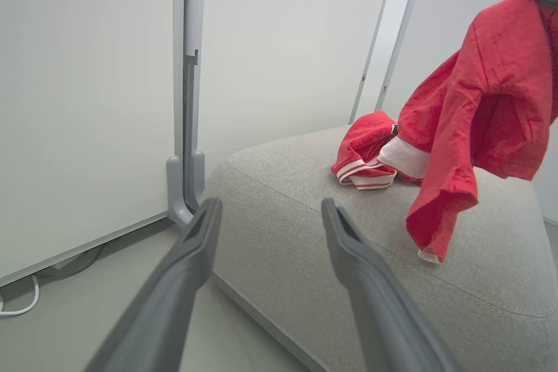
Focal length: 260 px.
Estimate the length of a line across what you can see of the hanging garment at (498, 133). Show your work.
Actual span ≈ 13.9 cm
Edge pixels: (437, 67), (535, 173)
Span in the image = √((535 - 437)² + (173 - 67)²) = 144 px
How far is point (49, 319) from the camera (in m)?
0.50
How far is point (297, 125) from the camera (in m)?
1.11
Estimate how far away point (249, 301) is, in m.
0.47
